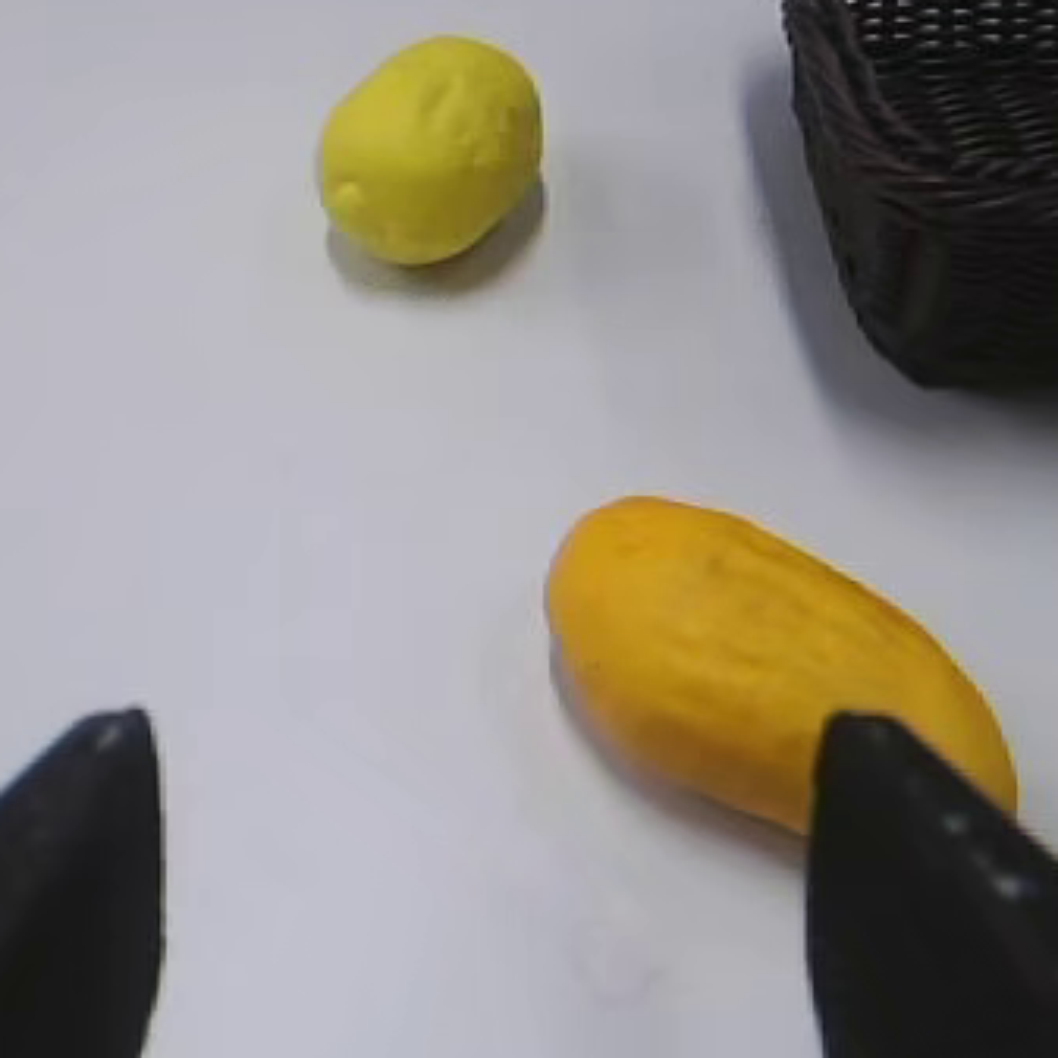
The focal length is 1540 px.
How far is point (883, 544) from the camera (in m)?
0.415
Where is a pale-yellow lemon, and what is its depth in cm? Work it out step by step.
Location: (428, 145)
Edges: (336, 234), (529, 73)
Size in pixels = sqrt((529 - 336)**2 + (234 - 73)**2) = 251 px
Actual size ~ 7.6 cm
Depth = focal length * actual size / size in pixels = 1540 * 7.6 / 251 = 46.6 cm
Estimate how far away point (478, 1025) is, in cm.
33.0
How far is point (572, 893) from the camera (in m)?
0.350
